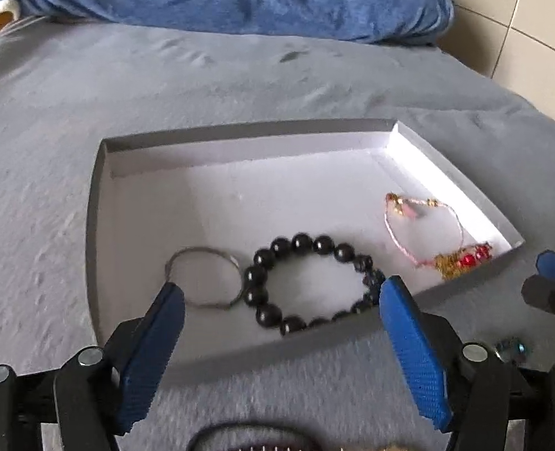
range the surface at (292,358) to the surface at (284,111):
317 mm
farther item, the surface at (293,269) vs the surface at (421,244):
The surface at (421,244)
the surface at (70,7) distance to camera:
618 mm
